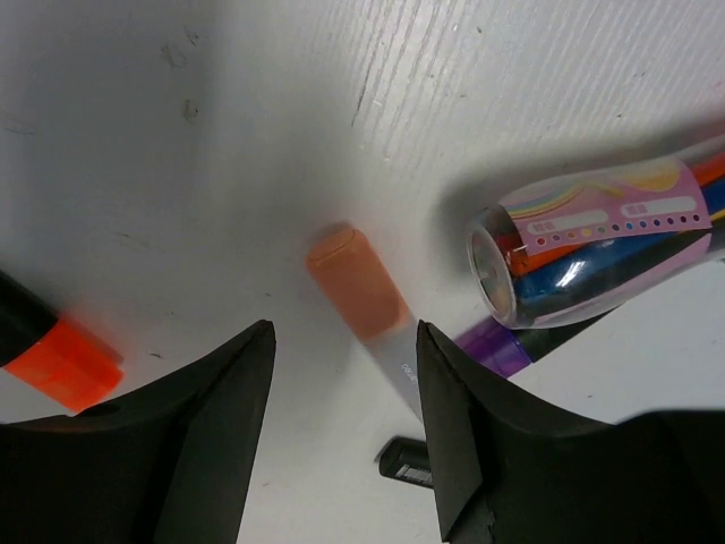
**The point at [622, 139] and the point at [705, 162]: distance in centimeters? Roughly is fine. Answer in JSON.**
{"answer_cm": 3}

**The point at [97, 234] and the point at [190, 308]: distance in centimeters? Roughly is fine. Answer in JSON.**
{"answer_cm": 4}

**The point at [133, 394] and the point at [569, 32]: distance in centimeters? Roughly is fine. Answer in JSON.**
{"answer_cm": 16}

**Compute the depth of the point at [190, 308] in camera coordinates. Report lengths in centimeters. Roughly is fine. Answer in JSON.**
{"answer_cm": 17}

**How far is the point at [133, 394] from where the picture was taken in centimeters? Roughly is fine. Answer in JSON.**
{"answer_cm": 8}

